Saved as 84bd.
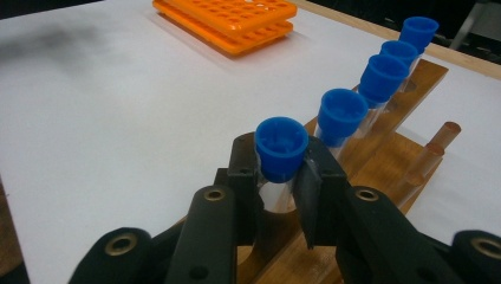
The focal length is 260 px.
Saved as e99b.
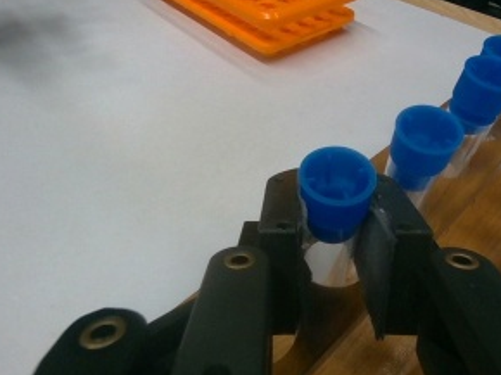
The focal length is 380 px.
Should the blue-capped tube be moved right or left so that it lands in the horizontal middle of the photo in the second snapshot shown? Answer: left
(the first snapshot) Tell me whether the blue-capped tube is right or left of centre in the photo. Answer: right
